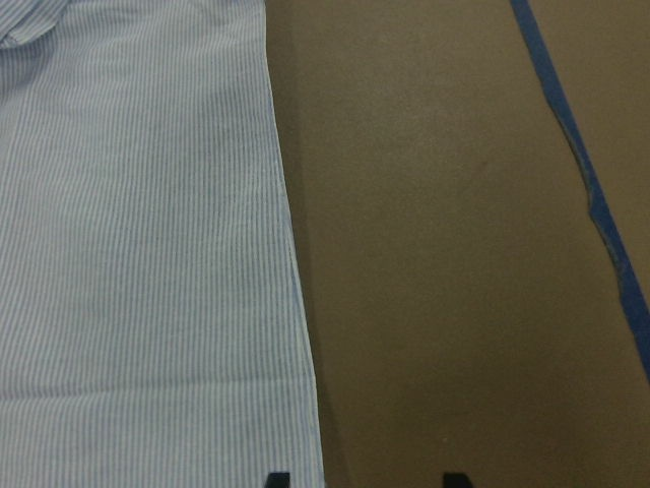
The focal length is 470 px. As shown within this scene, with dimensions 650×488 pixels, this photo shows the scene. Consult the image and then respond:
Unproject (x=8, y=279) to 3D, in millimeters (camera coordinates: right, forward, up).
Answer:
(-151, 223, -17)

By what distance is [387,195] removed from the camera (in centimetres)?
22.5

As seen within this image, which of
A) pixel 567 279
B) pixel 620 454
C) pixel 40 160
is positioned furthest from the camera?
pixel 40 160

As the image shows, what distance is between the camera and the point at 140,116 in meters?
0.256

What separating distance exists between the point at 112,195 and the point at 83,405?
10.0cm

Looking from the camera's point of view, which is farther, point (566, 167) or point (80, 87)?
point (80, 87)

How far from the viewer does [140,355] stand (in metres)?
0.204

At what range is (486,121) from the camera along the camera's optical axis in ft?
0.772

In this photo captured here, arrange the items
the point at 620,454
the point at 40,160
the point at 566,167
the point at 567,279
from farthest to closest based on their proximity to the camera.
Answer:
1. the point at 40,160
2. the point at 566,167
3. the point at 567,279
4. the point at 620,454

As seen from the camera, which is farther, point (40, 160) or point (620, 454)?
point (40, 160)

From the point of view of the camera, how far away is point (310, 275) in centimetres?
21.3

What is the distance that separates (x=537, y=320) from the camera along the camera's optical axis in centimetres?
19.5

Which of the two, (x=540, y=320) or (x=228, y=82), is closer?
(x=540, y=320)

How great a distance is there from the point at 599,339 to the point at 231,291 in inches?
6.13

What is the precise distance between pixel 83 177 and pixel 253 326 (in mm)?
125

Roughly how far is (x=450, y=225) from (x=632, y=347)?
0.087 meters

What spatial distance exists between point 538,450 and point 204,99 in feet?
0.748

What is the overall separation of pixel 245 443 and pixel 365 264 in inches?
3.52

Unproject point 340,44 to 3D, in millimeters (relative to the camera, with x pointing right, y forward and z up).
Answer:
(8, 265, 112)

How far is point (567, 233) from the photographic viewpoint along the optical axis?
0.208 m

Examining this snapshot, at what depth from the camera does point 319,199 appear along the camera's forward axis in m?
0.228

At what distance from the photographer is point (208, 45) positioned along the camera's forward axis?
0.896ft

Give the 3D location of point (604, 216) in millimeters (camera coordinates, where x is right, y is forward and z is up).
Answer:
(125, 210, 12)
